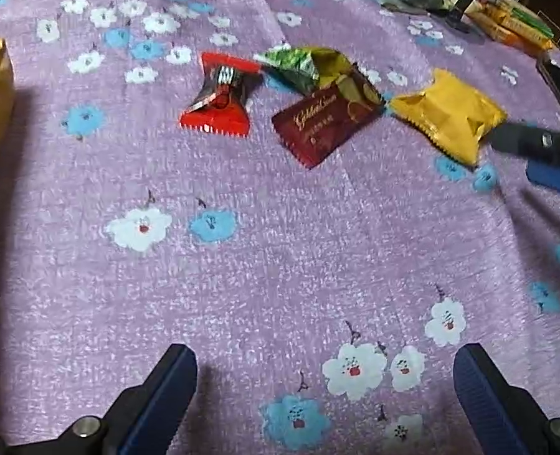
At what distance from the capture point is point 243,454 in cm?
11.1

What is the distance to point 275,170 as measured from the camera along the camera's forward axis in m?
0.189

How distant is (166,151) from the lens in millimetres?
183

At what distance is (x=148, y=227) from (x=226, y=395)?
0.250 feet

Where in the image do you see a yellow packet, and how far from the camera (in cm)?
[452,116], 20.9 cm

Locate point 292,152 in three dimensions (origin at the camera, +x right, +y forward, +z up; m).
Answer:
(0.006, 0.198, 0.039)

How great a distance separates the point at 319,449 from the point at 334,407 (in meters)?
0.017

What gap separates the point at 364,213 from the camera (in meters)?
0.183

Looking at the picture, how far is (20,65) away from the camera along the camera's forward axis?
20.6 centimetres

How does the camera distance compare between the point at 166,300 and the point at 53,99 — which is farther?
the point at 53,99

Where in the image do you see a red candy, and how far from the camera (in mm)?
(222, 94), 197 mm

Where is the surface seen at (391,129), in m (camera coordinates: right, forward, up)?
(0.069, 0.228, 0.062)

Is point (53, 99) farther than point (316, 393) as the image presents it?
Yes

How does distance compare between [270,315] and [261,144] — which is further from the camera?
[261,144]

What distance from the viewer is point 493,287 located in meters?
0.171

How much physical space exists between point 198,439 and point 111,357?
4.2 centimetres

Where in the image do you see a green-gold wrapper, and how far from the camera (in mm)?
[293, 66], 215 mm

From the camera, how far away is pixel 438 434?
0.124m

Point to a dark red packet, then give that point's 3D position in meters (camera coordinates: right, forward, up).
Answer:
(327, 119), at (0.025, 0.201, 0.059)

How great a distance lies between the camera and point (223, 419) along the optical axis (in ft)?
0.385

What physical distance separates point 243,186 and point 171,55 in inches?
4.76
